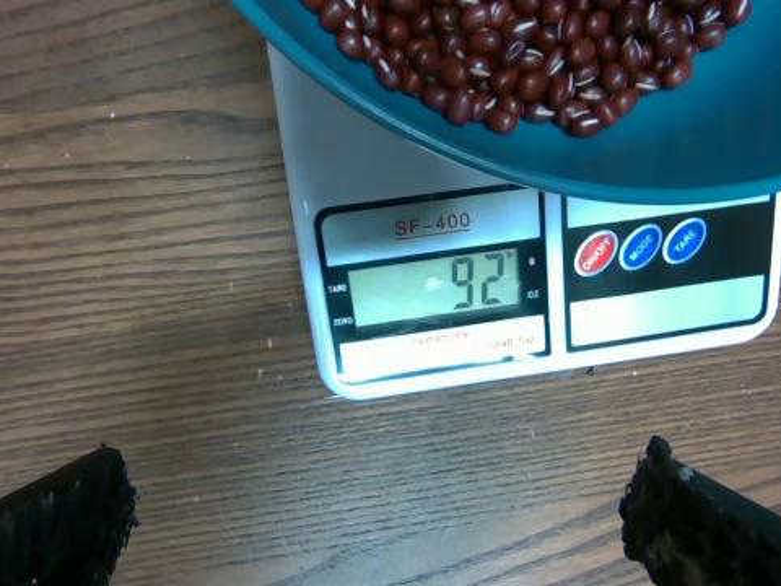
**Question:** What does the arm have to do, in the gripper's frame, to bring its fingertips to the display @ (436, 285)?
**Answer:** Right 1.5 cm; up 0.4 cm; forward 7.6 cm.

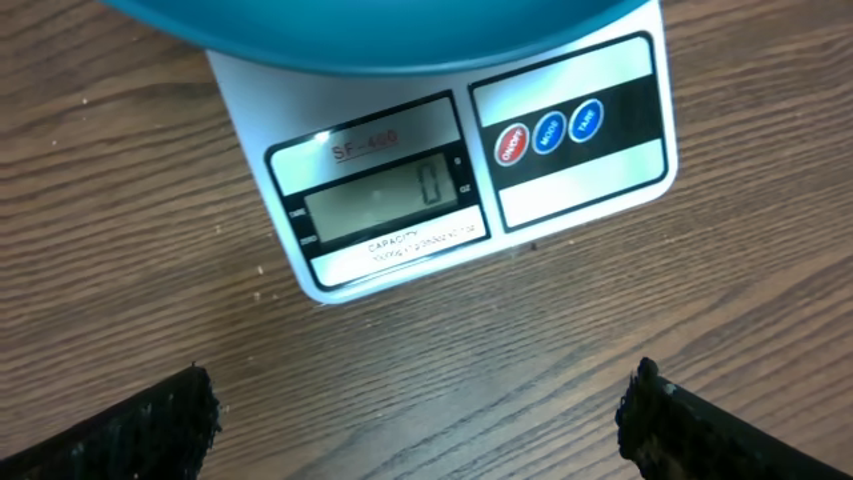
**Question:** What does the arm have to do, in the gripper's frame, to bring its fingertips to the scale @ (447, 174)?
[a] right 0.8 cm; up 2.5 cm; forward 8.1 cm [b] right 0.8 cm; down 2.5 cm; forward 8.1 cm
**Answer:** [a] right 0.8 cm; up 2.5 cm; forward 8.1 cm

